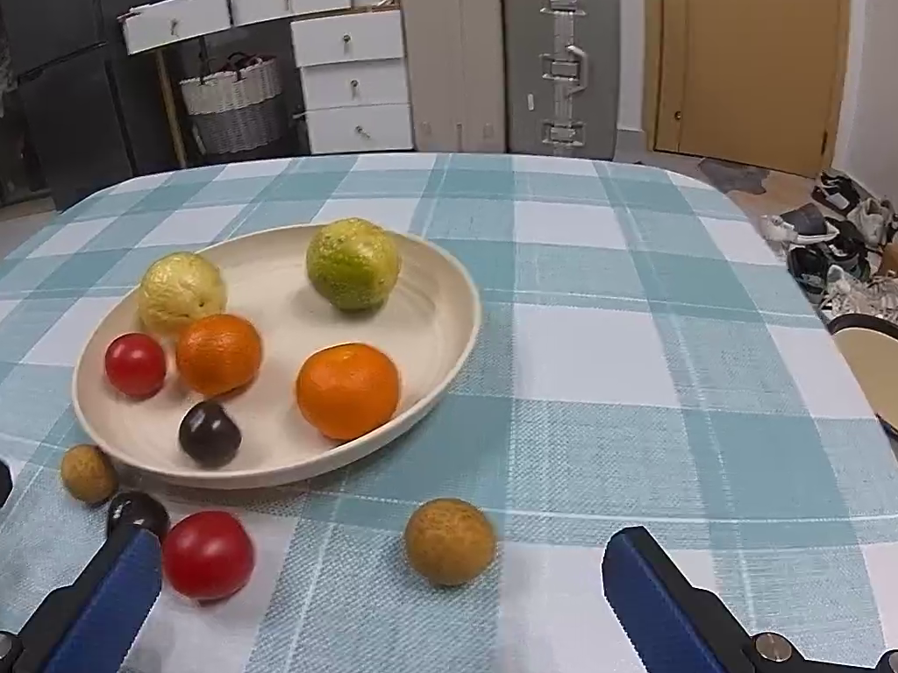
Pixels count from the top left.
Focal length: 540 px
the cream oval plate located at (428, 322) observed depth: 10.7 in
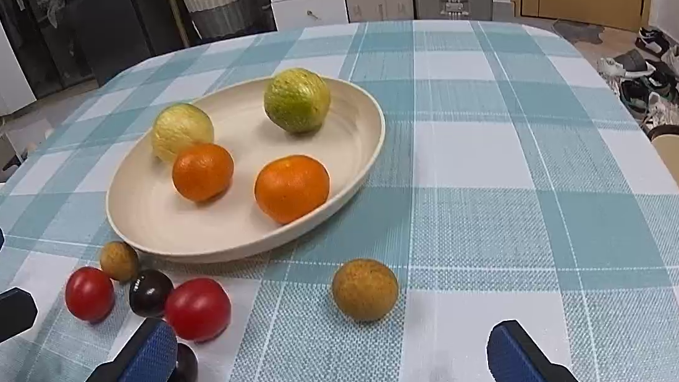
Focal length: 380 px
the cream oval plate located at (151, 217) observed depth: 9.5 in
